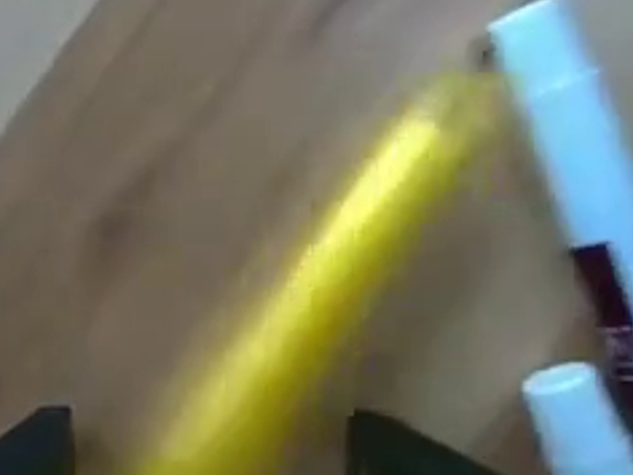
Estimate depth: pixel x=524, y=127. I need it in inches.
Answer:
roughly 4.5 in
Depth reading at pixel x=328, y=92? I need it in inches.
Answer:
roughly 4.3 in
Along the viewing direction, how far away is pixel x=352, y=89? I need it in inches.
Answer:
roughly 4.4 in
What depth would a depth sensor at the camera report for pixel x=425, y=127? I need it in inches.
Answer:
roughly 4.4 in
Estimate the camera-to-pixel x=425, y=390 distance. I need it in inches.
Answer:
roughly 4.5 in
